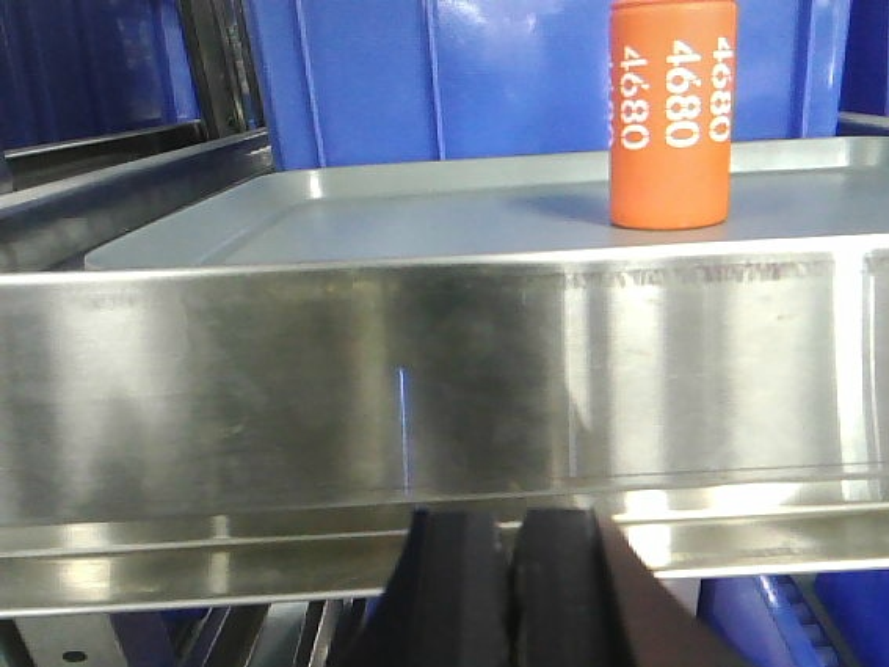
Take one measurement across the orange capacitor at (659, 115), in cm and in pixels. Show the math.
Real size ≈ 4.4 cm
Edge pixels: (612, 115), (732, 115)
Size in pixels = 732 - 612 = 120 px
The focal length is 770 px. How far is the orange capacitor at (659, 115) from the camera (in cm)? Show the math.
Depth = focal length · real size / size in pixels = 770 · 4.4 / 120 = 28.2 cm
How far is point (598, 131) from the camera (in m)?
0.442
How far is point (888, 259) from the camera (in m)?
0.205
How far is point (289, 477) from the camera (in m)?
0.220
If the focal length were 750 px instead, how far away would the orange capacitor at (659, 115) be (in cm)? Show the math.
Depth = focal length · real size / size in pixels = 750 · 4.4 / 120 = 27.5 cm
